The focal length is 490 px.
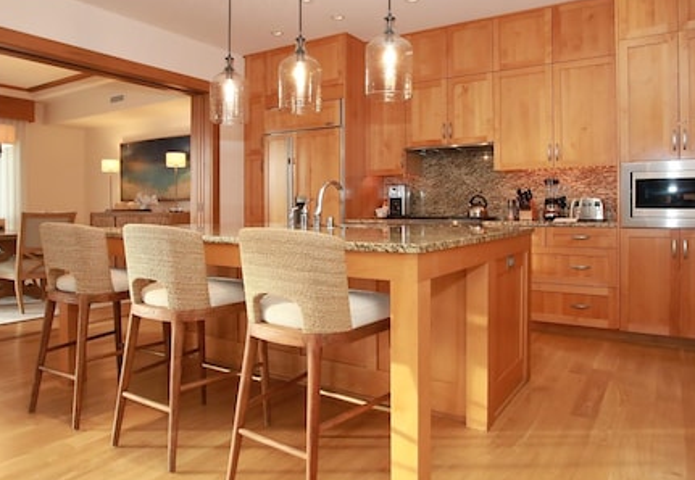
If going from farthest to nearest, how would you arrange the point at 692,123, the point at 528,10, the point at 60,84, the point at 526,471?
the point at 60,84, the point at 528,10, the point at 692,123, the point at 526,471

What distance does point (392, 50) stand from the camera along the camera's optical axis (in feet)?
7.58

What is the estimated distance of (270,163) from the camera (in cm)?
521

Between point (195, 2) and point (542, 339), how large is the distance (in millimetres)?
3833

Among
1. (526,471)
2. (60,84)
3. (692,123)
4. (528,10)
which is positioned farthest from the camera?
(60,84)

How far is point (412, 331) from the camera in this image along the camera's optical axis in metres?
1.57

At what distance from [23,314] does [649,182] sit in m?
5.37

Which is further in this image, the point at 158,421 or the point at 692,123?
the point at 692,123

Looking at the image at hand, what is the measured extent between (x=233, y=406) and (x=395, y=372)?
1.16m

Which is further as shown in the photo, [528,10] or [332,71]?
[332,71]

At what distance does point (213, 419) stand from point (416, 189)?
3.24m

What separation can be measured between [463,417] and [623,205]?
6.66 feet

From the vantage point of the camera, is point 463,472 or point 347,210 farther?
point 347,210

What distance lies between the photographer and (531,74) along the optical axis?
12.6ft

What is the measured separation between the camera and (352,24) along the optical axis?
4397 mm

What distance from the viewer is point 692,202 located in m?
2.96

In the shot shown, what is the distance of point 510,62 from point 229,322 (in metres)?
3.03

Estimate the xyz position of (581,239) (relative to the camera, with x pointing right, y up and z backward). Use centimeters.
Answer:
(174, 1, -343)

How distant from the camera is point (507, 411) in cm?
228

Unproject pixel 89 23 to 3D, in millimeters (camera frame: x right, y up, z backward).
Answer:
(-2090, 1787, -4121)

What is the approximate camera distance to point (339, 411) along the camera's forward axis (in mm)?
2366

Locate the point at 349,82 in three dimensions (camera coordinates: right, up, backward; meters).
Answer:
(0.03, 1.52, -4.62)

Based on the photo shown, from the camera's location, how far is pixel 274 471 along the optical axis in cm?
188
